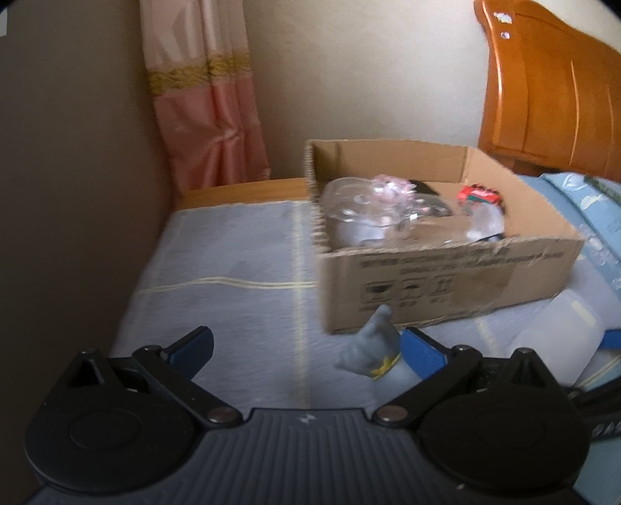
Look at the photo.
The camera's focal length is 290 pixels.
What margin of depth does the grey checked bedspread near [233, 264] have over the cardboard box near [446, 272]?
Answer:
10 centimeters
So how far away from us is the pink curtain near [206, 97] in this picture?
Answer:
51 centimeters
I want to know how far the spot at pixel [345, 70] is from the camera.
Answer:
74 centimeters
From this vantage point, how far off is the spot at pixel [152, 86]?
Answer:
47 centimeters
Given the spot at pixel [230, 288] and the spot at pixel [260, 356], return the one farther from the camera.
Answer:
The spot at pixel [230, 288]
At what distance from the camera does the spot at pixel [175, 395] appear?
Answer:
7 centimeters
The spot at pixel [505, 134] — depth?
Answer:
63 centimeters
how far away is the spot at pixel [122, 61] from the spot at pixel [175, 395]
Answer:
63 centimeters
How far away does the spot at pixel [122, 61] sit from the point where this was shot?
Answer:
38 centimeters
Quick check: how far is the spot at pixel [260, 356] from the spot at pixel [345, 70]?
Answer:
86 centimeters
